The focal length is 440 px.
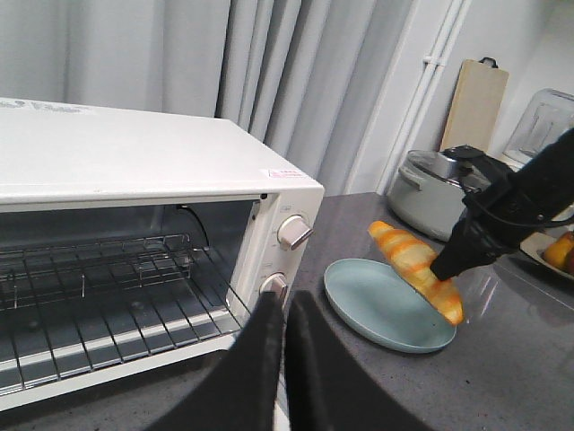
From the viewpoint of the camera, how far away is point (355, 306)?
0.609 m

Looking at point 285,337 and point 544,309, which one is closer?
point 285,337

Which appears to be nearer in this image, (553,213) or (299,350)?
(299,350)

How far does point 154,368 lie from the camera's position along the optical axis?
0.458 metres

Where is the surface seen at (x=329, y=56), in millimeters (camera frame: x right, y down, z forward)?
(78, -260, 824)

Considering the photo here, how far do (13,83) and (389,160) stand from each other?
83.0cm

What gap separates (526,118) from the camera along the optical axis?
1309 mm

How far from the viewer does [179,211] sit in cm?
63.3

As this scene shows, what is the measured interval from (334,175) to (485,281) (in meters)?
0.381

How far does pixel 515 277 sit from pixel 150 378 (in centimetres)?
68.7

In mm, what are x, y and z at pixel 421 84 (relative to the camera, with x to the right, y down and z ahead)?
(314, -259, 1034)

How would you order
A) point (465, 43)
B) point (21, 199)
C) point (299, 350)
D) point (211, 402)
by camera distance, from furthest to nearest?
point (465, 43) > point (21, 199) > point (299, 350) > point (211, 402)

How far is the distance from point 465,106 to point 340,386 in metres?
1.189

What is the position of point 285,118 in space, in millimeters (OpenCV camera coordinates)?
(-4, -141, 797)

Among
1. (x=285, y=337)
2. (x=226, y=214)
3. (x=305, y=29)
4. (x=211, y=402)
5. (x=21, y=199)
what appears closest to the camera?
(x=211, y=402)

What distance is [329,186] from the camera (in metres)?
1.013

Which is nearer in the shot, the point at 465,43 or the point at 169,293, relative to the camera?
the point at 169,293

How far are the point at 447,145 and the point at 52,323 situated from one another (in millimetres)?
994

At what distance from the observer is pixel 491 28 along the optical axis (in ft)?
3.589

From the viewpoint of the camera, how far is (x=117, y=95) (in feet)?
1.800

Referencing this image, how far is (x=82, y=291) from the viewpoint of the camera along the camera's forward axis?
1.583 feet

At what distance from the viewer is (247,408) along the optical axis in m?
0.061

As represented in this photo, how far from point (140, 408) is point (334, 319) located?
260 mm
